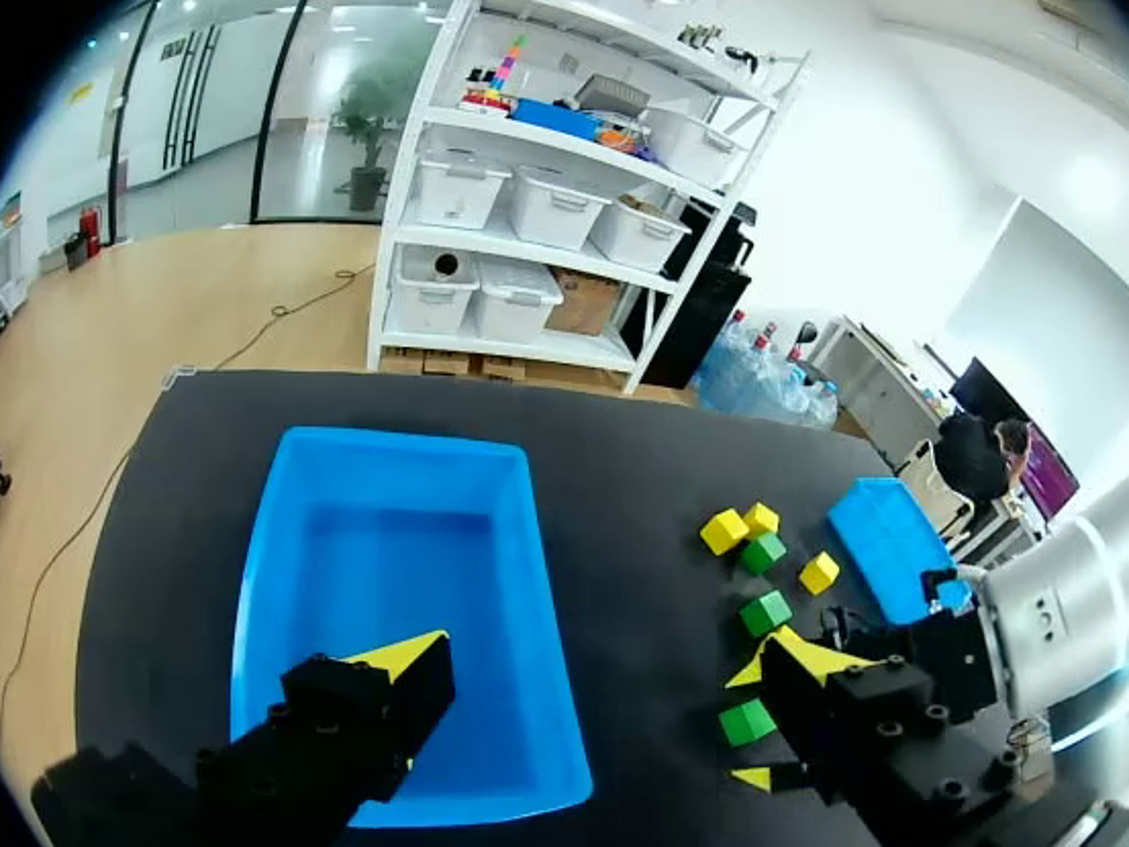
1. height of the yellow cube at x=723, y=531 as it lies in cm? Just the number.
2.9
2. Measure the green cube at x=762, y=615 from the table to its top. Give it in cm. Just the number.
3.0
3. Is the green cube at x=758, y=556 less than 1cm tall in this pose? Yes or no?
No
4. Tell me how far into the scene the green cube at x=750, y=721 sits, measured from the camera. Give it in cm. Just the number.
26.5
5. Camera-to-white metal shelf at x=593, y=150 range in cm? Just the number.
106.1
